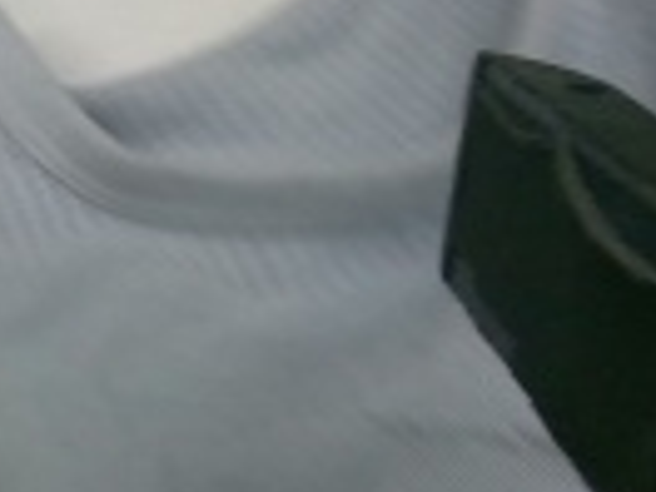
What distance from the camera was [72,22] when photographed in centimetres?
26.3

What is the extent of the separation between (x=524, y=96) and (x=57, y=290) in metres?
0.138

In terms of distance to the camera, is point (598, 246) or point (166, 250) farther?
point (166, 250)

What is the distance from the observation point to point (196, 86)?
0.250 metres

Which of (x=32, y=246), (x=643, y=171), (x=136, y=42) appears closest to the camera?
(x=643, y=171)

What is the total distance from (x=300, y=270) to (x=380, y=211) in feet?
0.067

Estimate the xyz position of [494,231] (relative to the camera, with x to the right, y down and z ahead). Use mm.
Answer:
(15, -2, 109)

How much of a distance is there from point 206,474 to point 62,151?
7.9 centimetres

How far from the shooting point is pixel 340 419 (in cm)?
20.5

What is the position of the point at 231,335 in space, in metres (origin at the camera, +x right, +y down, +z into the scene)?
(-0.019, 0.017, 0.215)

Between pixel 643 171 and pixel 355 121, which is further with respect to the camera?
pixel 355 121

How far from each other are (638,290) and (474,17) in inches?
7.05

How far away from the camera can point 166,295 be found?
22.0 centimetres

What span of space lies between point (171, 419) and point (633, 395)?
12.8 centimetres

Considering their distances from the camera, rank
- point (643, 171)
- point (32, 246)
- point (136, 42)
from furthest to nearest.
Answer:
1. point (136, 42)
2. point (32, 246)
3. point (643, 171)

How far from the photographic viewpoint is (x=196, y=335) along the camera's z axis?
215 mm

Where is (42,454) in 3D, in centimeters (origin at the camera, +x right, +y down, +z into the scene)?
(-5.4, 4.0, 20.1)

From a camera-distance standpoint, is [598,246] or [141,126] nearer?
[598,246]

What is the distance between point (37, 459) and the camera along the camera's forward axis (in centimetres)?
20.1

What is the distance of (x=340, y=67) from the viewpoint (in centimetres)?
25.2

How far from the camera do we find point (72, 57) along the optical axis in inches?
10.10

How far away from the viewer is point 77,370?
21.1 cm
